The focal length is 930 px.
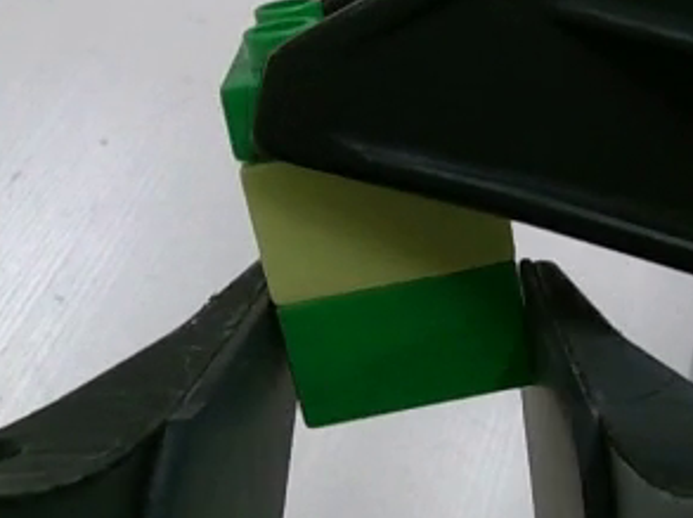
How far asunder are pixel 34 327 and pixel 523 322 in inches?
14.43

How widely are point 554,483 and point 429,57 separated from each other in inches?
1.91

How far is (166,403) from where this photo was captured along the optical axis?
91 mm

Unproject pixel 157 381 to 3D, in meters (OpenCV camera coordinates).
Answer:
(-0.019, 0.012, 0.097)

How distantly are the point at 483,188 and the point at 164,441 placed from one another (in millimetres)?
45

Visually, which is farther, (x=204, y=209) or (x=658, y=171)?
(x=204, y=209)

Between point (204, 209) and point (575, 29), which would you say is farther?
point (204, 209)

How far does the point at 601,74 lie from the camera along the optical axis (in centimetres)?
10.1

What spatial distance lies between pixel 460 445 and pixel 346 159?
419 millimetres

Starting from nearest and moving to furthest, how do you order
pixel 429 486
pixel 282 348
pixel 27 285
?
pixel 282 348, pixel 27 285, pixel 429 486

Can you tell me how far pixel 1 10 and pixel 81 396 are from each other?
459 millimetres

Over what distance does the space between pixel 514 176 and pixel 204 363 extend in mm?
40

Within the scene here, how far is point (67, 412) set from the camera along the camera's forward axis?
0.090m

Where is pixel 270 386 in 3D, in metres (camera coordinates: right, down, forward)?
(-0.009, 0.016, 0.121)

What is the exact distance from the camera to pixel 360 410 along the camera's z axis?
0.432 feet

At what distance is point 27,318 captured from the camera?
1.484ft

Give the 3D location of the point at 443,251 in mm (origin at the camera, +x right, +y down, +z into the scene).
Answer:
(13, -1, 122)

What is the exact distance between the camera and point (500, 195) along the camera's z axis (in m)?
0.105

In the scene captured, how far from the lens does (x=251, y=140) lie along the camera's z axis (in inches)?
4.47

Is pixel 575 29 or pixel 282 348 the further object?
pixel 282 348

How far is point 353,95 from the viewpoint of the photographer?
0.104 meters

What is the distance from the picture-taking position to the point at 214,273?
1.612 feet

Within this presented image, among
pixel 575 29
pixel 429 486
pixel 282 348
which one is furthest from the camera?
pixel 429 486
